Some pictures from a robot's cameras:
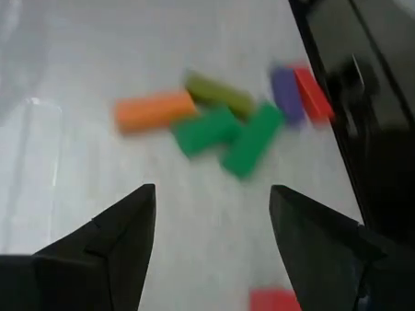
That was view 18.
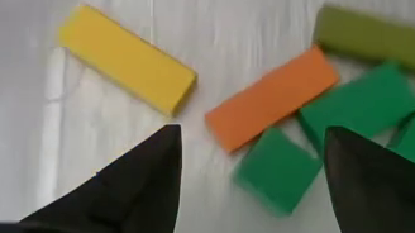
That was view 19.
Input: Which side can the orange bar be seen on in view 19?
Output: right
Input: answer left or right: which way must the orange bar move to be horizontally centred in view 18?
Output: right
